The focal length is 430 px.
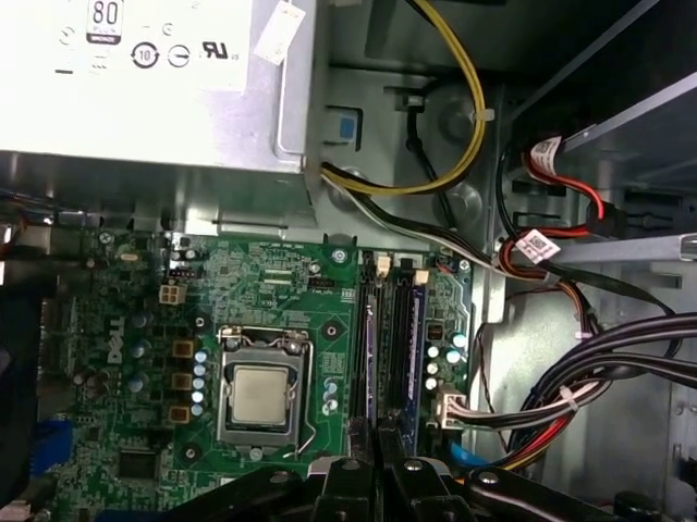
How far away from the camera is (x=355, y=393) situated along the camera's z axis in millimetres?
245

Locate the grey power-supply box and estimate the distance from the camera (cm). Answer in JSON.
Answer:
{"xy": [164, 76], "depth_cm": 10.5}

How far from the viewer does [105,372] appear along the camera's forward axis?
0.243 m

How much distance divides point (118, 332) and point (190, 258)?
2.34 inches

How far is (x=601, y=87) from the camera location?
172 mm

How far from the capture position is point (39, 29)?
104 mm

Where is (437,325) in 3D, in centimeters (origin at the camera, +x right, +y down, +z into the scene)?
(5.1, 3.3, 24.5)

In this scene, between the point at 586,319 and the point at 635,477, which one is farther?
the point at 635,477

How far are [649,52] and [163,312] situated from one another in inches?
9.85

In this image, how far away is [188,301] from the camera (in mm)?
245

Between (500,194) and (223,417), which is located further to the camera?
(223,417)

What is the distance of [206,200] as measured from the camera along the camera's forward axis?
171 mm

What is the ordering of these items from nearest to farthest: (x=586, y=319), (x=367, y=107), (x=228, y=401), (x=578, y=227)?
(x=578, y=227), (x=586, y=319), (x=228, y=401), (x=367, y=107)

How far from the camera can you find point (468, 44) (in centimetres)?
22.0

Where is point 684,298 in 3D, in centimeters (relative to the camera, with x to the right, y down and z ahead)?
(17.3, 1.6, 21.9)

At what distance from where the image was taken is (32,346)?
7.47 inches

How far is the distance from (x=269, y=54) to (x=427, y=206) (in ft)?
0.561

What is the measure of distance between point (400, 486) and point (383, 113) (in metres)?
0.216
